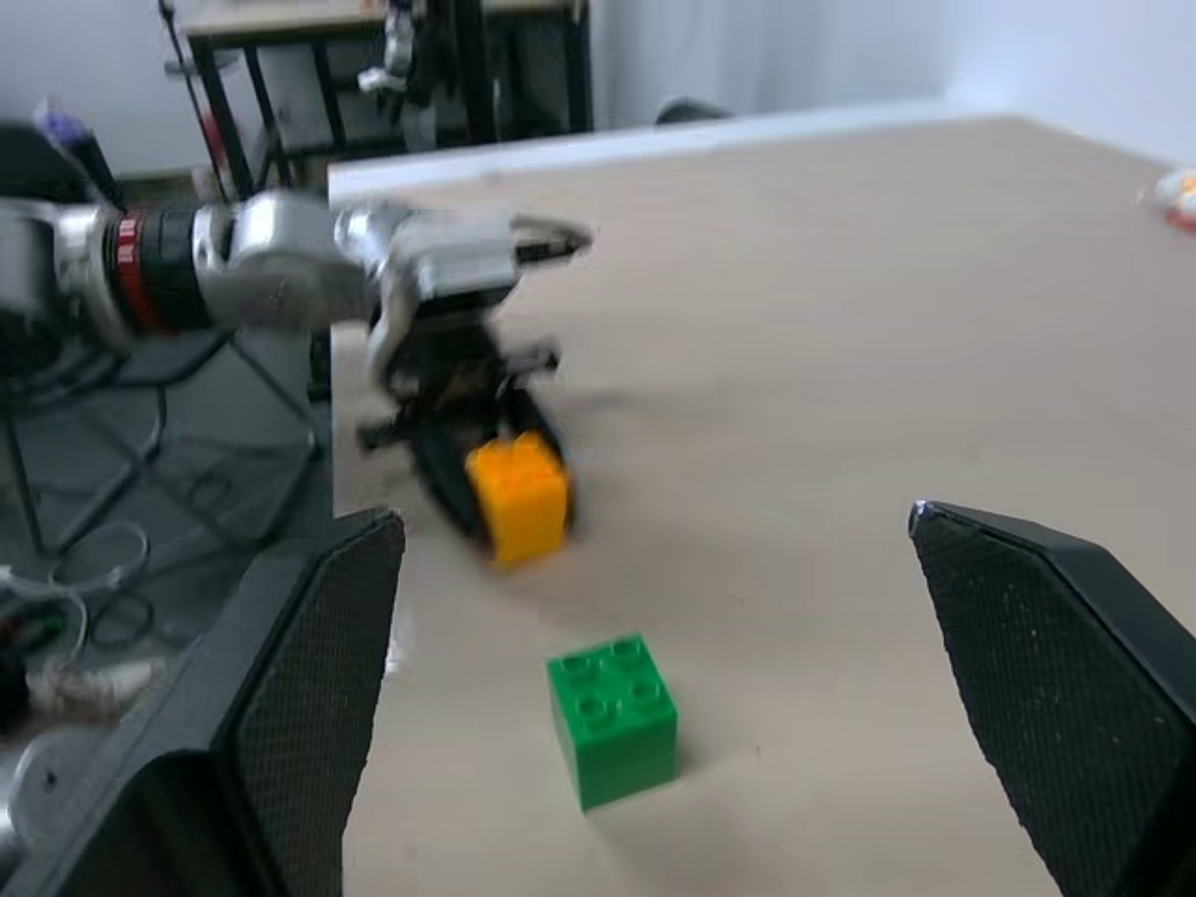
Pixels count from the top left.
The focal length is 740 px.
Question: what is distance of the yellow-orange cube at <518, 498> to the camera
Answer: 28.8 centimeters

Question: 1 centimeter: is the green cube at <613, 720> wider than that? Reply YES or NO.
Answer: YES

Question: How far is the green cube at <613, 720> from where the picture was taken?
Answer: 20.9 centimeters

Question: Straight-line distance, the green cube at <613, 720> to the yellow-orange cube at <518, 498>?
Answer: 10.4 centimeters

